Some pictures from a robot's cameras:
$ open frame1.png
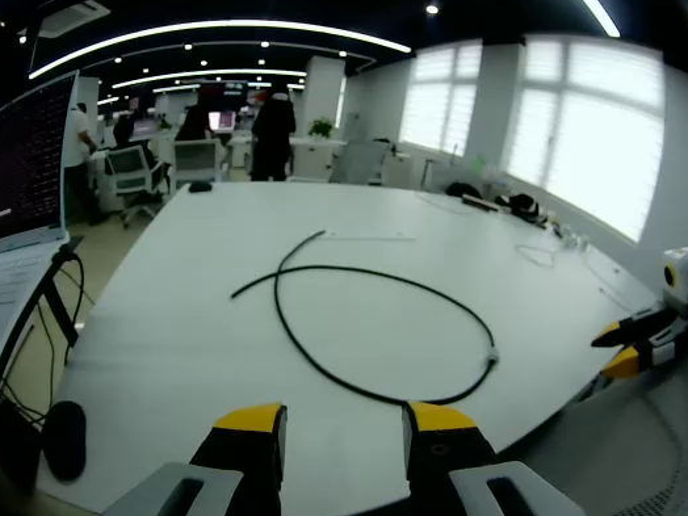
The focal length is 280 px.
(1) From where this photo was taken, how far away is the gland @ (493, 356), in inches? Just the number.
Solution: 12.8
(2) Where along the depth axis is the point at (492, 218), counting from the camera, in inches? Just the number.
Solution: 31.8
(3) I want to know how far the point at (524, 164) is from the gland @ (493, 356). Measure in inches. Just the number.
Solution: 111.6
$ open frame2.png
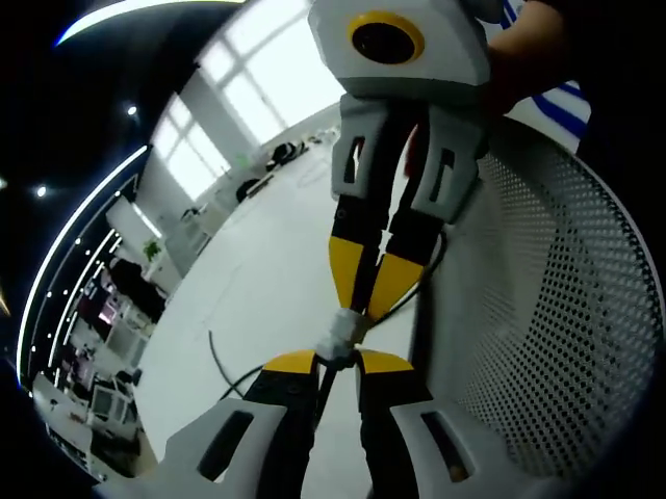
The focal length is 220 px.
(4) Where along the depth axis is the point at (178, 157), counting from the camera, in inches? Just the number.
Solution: 117.5
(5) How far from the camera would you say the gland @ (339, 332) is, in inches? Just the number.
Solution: 4.2
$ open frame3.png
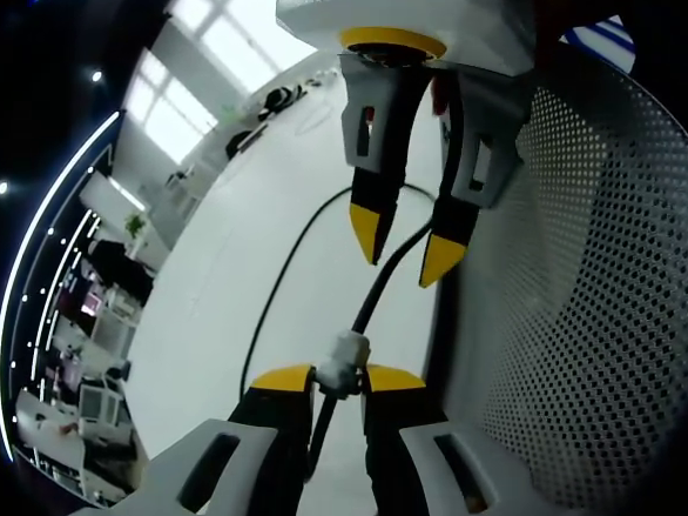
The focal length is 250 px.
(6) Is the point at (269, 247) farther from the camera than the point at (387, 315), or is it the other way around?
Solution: point at (269, 247)
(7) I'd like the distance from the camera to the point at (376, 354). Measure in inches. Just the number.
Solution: 10.3
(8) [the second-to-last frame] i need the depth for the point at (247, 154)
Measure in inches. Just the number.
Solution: 106.9
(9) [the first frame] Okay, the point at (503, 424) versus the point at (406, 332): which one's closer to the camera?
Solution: point at (503, 424)
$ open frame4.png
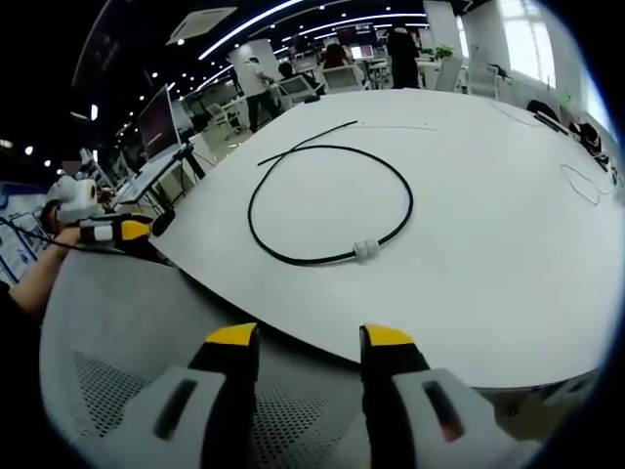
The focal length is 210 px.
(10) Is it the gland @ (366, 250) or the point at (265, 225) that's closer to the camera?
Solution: gland @ (366, 250)
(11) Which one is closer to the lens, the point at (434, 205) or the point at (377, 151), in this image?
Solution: point at (434, 205)
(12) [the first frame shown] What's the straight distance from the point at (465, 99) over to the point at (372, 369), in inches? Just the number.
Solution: 152.7
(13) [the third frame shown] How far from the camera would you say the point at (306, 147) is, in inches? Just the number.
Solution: 27.8
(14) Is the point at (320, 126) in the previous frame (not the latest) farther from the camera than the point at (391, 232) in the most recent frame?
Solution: Yes.
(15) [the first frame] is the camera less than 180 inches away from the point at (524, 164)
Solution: Yes.
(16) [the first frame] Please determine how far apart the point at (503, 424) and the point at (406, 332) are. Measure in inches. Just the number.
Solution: 6.9
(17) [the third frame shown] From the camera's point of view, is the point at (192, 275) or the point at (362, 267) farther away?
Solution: point at (192, 275)
